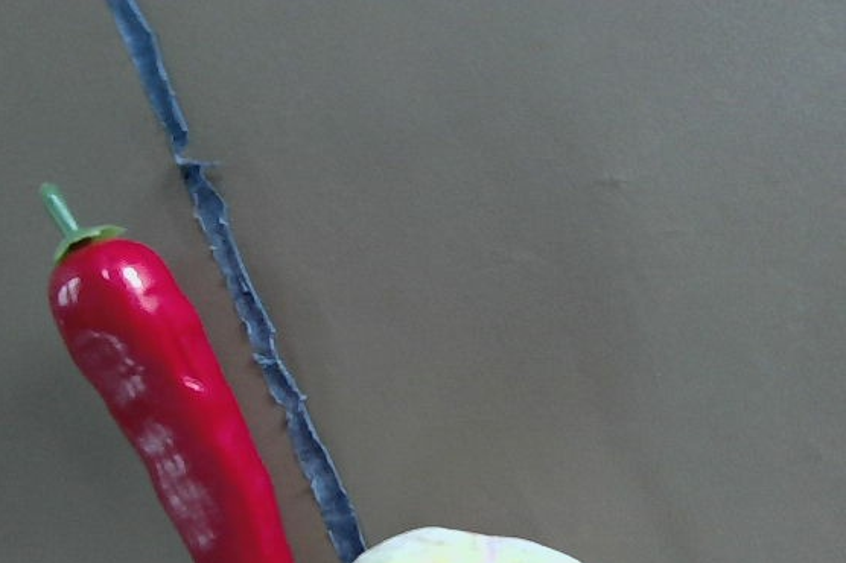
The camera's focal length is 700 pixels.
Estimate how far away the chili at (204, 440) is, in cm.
19.0
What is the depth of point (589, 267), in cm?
19.6
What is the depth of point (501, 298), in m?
0.200
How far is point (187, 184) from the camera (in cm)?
21.1
